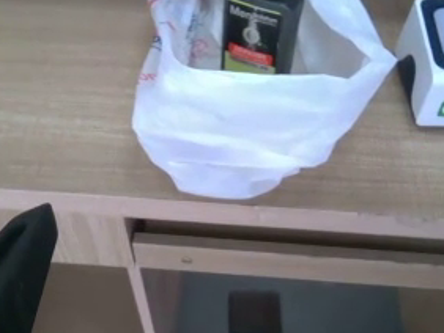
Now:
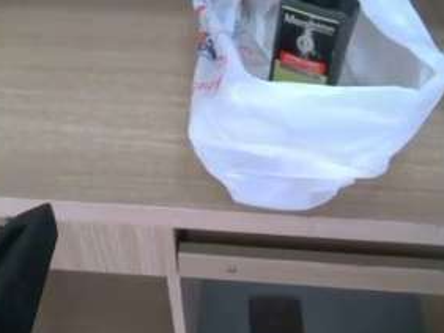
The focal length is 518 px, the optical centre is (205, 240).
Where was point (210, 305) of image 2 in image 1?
[188, 299]
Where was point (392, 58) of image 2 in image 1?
[340, 50]
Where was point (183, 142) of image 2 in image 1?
[131, 132]
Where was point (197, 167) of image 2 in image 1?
[143, 156]
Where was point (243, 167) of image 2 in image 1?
[185, 156]
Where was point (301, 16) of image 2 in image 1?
[245, 8]
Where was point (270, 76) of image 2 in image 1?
[221, 68]
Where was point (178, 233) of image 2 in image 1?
[133, 223]
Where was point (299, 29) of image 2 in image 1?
[244, 20]
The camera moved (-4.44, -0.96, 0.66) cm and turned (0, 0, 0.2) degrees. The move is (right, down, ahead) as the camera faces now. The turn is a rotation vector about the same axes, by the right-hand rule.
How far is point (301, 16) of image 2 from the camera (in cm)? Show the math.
In image 1: (245, 8)
Lens distortion: small
Corrected for the turn = (245, 8) rotated by (0, 0, -0.2) degrees = (244, 8)
Parallax in x = 244 - 301 = -57 px
Pixels from centre = 244 - 205 = 39 px
Depth = (focal length * move right - pixels from centre * move ahead) / parallax = (518 * (-4.44) - 39 * 0.66) / (-57) = (-2299.92 - 25.74) / (-57) = -2325.66 / (-57) = 40.8 cm
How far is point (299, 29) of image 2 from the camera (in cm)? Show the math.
In image 1: (244, 20)
Lens distortion: small
Corrected for the turn = (244, 20) rotated by (0, 0, -0.2) degrees = (243, 20)
Parallax in x = 243 - 299 = -56 px
Pixels from centre = 243 - 205 = 38 px
Depth = (focal length * move right - pixels from centre * move ahead) / parallax = (518 * (-4.44) - 38 * 0.66) / (-56) = (-2299.92 - 25.08) / (-56) = -2325 / (-56) = 41.5 cm
